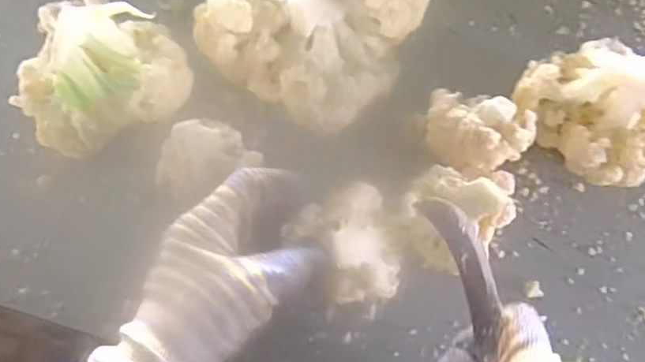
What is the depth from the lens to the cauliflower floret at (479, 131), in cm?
35.9
